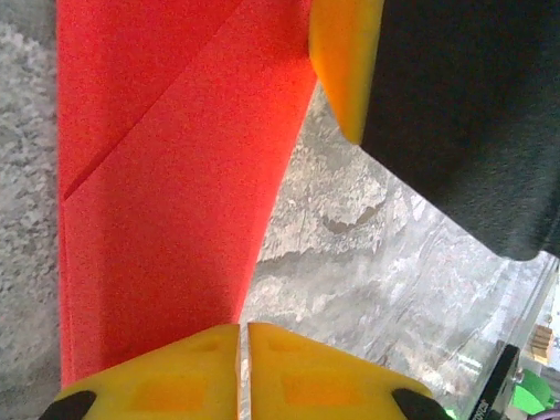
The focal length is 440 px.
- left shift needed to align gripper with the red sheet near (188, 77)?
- Yes.
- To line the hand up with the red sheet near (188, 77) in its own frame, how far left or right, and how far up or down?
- 11mm to the left, 54mm up.
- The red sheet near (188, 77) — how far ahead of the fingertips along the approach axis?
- ~16mm.
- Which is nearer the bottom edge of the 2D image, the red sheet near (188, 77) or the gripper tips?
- The gripper tips.
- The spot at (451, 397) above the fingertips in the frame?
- No.
